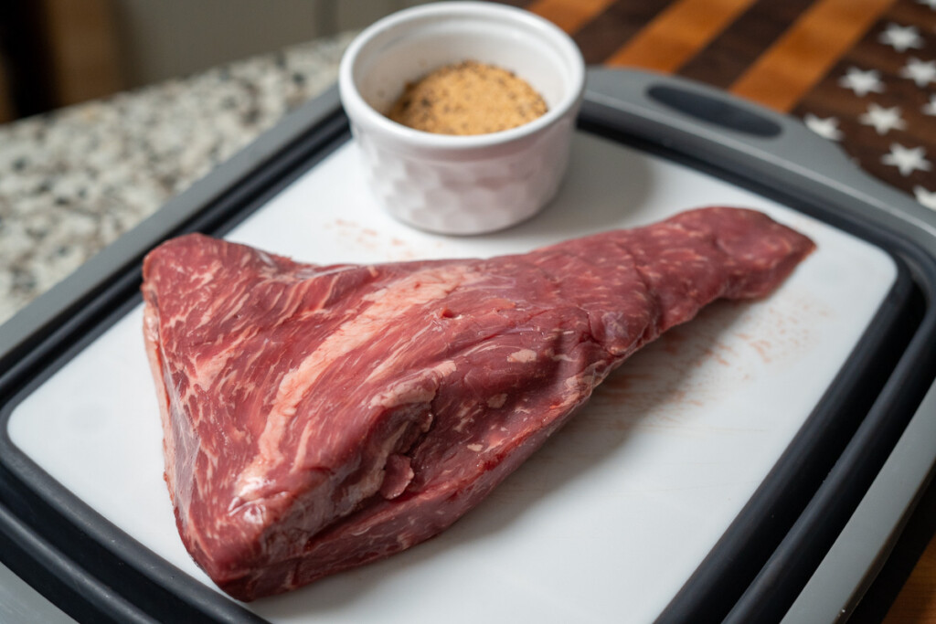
### Tell which is farther away: the raw beef steak at (399,376) or the coarse ground spice at (468,100).
The coarse ground spice.

### What's the z-distance of pixel (402,64) from the camera, in mm? Roughly is fine.
566 mm.

### how far between the raw beef steak at (399,376) and the coarse ground spice at (468,100)
(in mm) Roughly is fine.
152 mm.

### I want to know how far pixel (249,349) is from the camera. (in mm) Roughly is fine.
461 mm.

### Compute the depth of pixel (792,499) in camera coordinates. (in mm) Roughly is fine.
479 mm.

### From the viewpoint of this shot, is pixel (158,467) under 220 mm away? True or false?
False.

### Find the distance between pixel (249,349) and pixel (792,499). (in mm) Roughly is fine.
197 mm.

### Now find how far pixel (402,64) is from pixel (158,467). (in mm) Roughly is fine.
199 mm.

